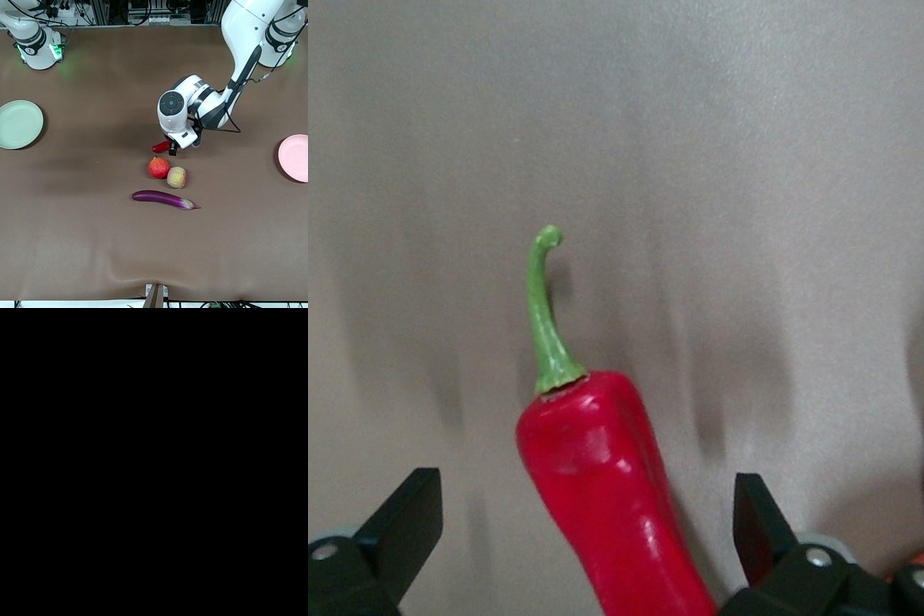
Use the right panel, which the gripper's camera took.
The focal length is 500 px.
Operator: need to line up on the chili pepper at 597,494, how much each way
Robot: 0.4 centimetres to the right, then 1.4 centimetres up
